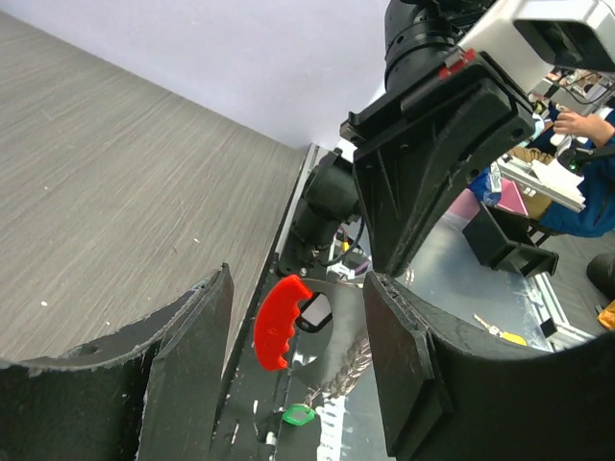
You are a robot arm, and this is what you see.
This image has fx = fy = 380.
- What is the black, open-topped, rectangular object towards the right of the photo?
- A black box.
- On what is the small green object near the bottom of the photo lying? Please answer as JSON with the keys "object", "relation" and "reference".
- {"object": "small green object", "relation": "on", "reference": "table"}
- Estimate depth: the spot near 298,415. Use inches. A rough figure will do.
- approx. 15 inches
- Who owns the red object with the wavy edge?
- The photo does not show who owns the red object, so I cannot tell.
